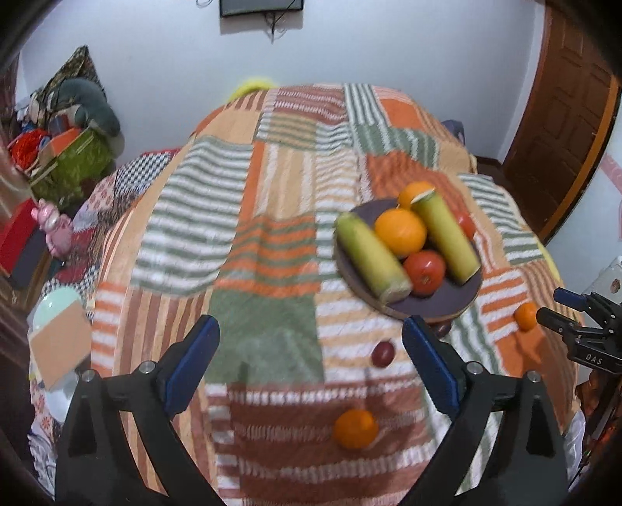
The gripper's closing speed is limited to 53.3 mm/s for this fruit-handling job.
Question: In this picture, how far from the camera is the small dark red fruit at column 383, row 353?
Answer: I'd say 18.9cm.

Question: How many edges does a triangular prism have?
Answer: A triangular prism has nine edges.

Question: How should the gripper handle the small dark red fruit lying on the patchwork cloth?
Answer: Gently, with a light grip.

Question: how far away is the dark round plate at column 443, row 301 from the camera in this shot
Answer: About 22.7cm.

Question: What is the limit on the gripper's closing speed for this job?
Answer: 53.3 mm/s

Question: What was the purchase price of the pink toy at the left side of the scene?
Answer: The photo cannot show its price.

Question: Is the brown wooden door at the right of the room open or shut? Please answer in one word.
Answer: Shut

